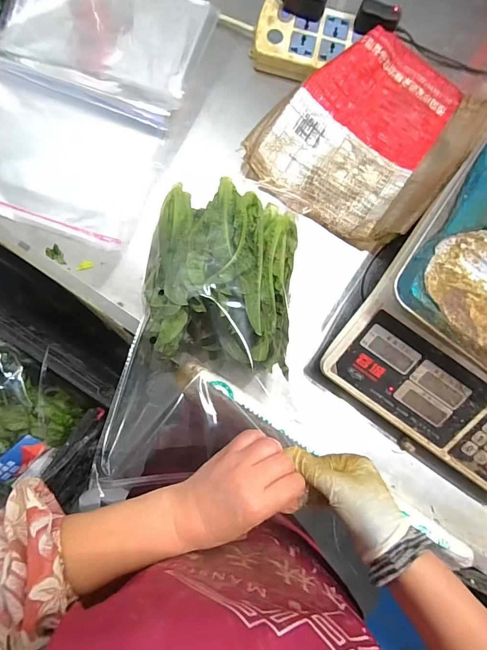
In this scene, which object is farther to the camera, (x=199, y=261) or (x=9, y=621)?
(x=199, y=261)

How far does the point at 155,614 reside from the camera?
0.648 feet

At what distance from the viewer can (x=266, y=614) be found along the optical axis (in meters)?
0.218

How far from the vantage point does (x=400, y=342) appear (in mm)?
421

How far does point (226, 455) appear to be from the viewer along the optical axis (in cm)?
32.9

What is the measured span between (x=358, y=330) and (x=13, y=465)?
0.419 m

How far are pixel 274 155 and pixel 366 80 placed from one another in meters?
0.163

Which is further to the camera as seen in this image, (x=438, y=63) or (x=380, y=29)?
(x=438, y=63)

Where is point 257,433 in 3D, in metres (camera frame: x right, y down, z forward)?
(0.013, 0.102, 0.344)

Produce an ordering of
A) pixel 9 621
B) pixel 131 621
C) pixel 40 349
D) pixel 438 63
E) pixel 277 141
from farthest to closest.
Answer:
pixel 438 63 → pixel 277 141 → pixel 40 349 → pixel 9 621 → pixel 131 621

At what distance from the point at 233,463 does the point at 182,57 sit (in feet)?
1.763

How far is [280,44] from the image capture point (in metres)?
0.500

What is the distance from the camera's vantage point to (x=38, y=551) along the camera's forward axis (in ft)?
0.843

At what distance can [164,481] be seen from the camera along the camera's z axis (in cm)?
38.0

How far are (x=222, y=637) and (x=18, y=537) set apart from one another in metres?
0.173

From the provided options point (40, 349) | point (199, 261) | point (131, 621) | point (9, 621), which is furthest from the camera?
point (40, 349)

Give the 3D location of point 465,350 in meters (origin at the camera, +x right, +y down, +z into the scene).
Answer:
(0.232, 0.027, 0.382)

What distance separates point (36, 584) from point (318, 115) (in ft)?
1.894

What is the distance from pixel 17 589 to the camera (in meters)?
0.248

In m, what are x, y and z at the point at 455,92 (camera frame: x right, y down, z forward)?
(0.293, -0.321, 0.509)

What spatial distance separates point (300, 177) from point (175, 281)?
0.254 m

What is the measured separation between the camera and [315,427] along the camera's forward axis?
0.498 meters

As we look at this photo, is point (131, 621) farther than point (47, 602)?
No
